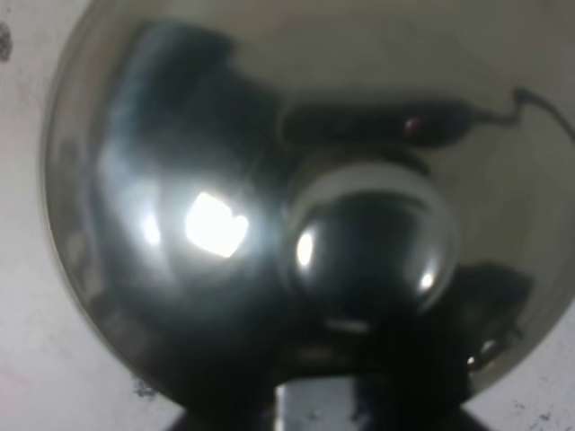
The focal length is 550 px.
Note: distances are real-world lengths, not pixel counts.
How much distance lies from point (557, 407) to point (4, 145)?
0.20 metres

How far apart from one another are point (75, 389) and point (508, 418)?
0.15 metres

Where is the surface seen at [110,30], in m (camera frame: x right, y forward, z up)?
(-0.052, 0.161, 0.054)

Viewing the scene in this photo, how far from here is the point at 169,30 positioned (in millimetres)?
161

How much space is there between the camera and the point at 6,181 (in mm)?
169

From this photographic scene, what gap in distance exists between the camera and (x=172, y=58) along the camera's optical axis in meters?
0.16

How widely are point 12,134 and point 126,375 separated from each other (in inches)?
3.34

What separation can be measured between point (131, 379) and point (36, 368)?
31 mm

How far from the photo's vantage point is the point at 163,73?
0.16 metres

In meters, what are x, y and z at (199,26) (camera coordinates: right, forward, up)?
(-0.026, 0.162, 0.056)

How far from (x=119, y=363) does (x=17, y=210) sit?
5.9 cm

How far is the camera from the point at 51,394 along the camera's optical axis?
183 mm

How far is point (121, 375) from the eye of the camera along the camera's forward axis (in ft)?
0.60

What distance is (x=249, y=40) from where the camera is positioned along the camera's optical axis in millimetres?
163

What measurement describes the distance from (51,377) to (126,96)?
96 millimetres

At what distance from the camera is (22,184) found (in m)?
0.17

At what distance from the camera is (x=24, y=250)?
0.574 ft

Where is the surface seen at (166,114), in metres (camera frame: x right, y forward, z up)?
(-0.036, 0.163, 0.030)
